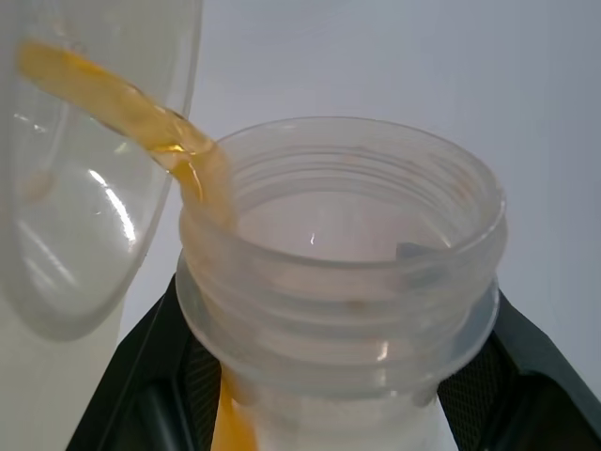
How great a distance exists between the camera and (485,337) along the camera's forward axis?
6.7cm

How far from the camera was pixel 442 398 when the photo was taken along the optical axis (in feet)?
0.252

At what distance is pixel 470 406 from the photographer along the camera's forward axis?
2.76 inches

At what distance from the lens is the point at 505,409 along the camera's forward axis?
6.4 centimetres

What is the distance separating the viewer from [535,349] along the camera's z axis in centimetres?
6.4

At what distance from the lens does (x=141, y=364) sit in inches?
2.46

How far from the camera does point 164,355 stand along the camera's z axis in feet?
0.207

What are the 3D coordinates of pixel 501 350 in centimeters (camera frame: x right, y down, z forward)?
(3.5, 2.2, 6.3)

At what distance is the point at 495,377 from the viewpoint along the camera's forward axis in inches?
2.52

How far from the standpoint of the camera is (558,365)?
6.2 centimetres
